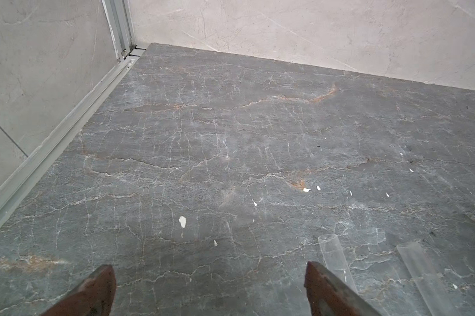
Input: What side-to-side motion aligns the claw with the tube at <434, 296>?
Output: 17.5 cm to the right
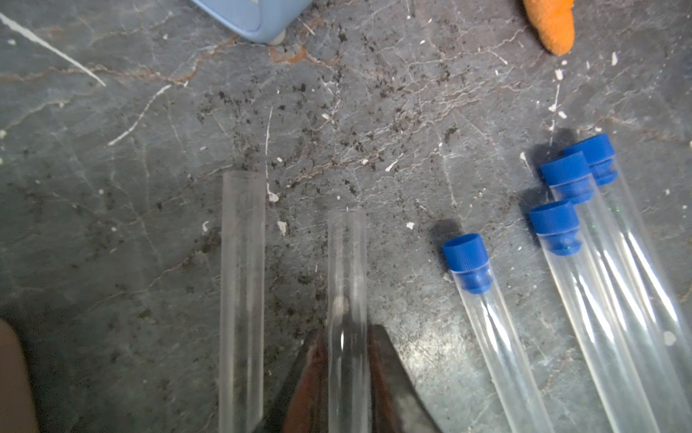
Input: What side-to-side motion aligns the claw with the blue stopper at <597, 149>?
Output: 11.3 cm to the right
